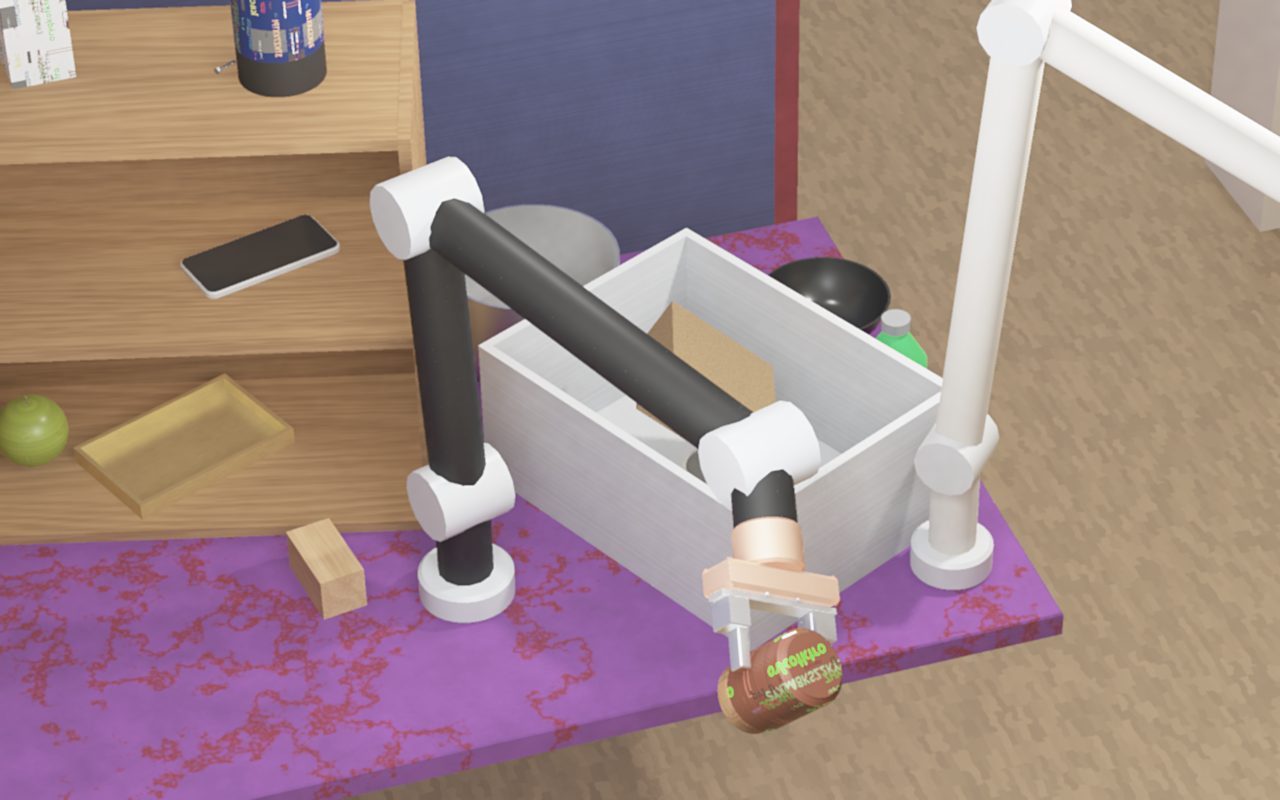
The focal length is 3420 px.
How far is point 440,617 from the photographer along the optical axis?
3463 mm

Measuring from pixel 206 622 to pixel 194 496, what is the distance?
0.189 m

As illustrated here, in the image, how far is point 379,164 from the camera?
141.74 inches

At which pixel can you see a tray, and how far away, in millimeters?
(183, 446), 3673 millimeters

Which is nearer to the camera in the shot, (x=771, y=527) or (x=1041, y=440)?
(x=771, y=527)

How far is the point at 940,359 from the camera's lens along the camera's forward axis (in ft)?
16.814

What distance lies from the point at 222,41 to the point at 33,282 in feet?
1.072

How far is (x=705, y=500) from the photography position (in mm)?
3358

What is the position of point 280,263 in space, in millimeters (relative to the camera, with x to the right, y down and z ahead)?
(-370, -141, 3518)

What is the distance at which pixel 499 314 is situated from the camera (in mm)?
3699

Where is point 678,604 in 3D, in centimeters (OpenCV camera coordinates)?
(3.9, 20.8, 347.9)

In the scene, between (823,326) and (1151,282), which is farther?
(1151,282)

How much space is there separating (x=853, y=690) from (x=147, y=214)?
1375 millimetres

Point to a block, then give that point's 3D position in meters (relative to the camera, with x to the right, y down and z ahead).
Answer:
(326,568), at (-0.318, 0.171, 3.461)

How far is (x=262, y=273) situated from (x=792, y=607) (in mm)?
789

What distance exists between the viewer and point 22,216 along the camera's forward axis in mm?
3608

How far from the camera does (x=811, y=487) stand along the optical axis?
336.5 cm

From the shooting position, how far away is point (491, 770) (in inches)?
175.19

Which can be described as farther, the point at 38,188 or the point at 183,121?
the point at 38,188
